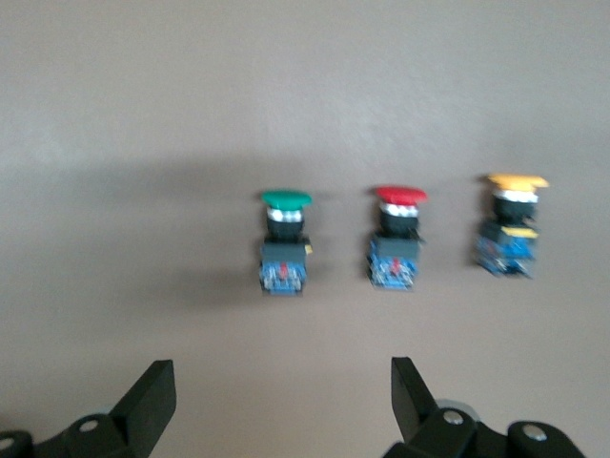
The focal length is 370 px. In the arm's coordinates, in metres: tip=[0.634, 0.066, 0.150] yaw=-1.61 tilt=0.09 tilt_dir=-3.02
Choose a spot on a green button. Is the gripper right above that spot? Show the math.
Green button: at (284, 241)
Spot straight below the gripper: (289, 276)
Error right in the image ≈ -0.003 m
Error up in the image ≈ 0.026 m
Image right, in the arm's axes = (cos(yaw), sin(yaw)) = (cos(-1.61), sin(-1.61)) = (-0.039, -0.999)
Image up, in the arm's axes = (-sin(yaw), cos(yaw)) = (0.999, -0.039)
Move = error right * image right + error up * image up = -0.003 * (-0.039, -0.999) + 0.026 * (0.999, -0.039) = (0.026, 0.002) m
Goal = tip + move = (0.634, 0.066) + (0.026, 0.002) = (0.660, 0.068) m
Length of the move = sqrt(0.026^2 + 0.002^2) = 0.026 m
Lined up (within 0.02 m)? 0.026 >= 0.02, so no
